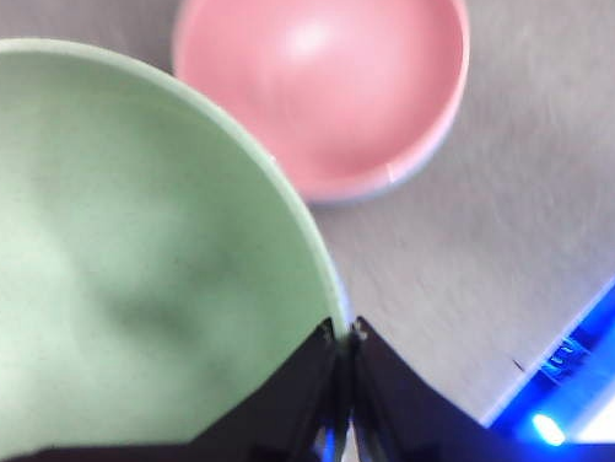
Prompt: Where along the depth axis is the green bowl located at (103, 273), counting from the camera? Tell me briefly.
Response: The depth of the green bowl located at (103, 273) is 174 millimeters.

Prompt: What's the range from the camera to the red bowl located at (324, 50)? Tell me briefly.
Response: The red bowl located at (324, 50) lies at roughly 361 millimeters from the camera.

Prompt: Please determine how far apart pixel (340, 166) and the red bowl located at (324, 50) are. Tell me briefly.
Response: The real-world distance between pixel (340, 166) and the red bowl located at (324, 50) is approximately 89 millimeters.

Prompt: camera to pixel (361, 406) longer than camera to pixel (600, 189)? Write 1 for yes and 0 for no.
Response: 0

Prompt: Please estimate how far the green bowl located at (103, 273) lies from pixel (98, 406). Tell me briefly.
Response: A string stretched from the green bowl located at (103, 273) to pixel (98, 406) would measure 40 millimeters.

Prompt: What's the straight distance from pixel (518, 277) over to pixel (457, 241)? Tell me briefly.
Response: A string stretched from pixel (518, 277) to pixel (457, 241) would measure 43 millimeters.

